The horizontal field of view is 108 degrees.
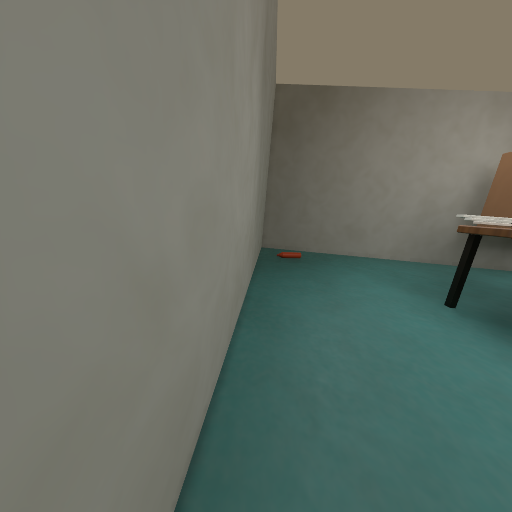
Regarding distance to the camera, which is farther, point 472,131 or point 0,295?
point 472,131

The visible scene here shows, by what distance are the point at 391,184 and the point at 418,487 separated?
4178 millimetres

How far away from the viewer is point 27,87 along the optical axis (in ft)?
0.414

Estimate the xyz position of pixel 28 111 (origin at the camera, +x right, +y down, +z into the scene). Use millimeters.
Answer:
(-157, -100, 128)

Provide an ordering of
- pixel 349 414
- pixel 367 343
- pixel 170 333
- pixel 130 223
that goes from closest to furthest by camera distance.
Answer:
pixel 130 223, pixel 170 333, pixel 349 414, pixel 367 343

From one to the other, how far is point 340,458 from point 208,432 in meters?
0.443

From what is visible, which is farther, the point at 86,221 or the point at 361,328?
the point at 361,328

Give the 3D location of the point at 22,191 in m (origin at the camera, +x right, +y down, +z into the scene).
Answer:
(-0.163, -0.045, 0.129)

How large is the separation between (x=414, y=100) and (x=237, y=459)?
5072 mm

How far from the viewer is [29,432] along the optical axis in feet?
0.481

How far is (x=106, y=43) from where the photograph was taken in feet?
0.582

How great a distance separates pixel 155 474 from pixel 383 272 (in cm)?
327.4

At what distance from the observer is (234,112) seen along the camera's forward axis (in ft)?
2.207

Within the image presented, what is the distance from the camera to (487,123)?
10.416 ft

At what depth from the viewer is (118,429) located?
0.802ft

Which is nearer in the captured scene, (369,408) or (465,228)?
(369,408)

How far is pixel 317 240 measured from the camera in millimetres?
3882

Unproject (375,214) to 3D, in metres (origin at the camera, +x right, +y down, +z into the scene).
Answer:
(2.373, -0.824, 3.666)

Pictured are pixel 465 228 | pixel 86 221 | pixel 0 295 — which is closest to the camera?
pixel 0 295

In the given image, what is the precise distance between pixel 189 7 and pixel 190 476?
3.549 ft

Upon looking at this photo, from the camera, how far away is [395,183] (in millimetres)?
3509

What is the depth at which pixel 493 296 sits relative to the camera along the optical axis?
7.164 ft

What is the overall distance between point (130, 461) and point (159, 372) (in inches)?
4.47
